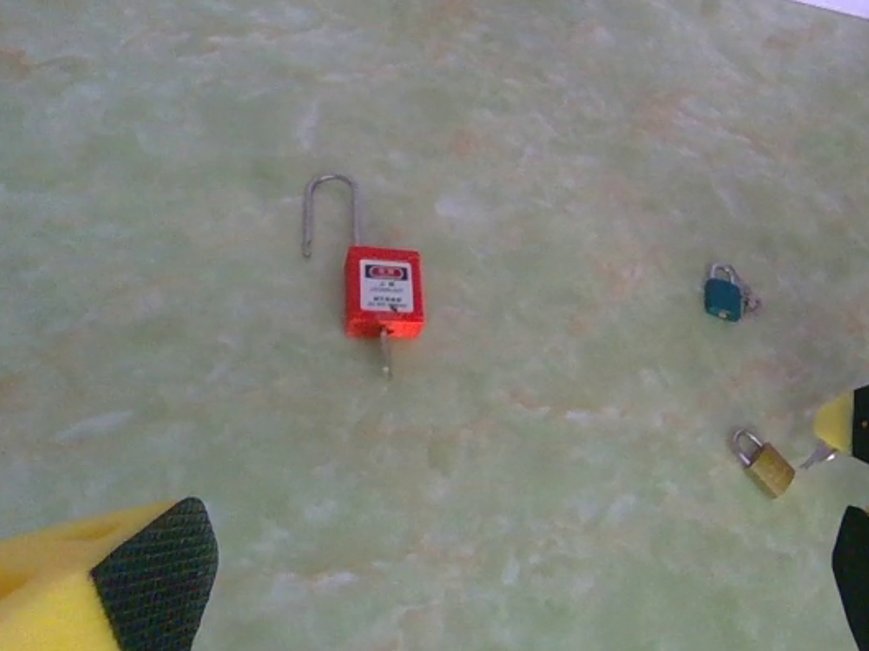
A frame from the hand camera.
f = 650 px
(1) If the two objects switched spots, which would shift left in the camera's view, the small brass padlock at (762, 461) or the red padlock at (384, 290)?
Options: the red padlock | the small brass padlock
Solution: the small brass padlock
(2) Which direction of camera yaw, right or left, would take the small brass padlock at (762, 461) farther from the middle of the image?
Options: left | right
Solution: left
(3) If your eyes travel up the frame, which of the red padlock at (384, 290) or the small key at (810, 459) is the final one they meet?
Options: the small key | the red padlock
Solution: the red padlock
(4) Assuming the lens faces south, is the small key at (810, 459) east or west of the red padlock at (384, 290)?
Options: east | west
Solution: west
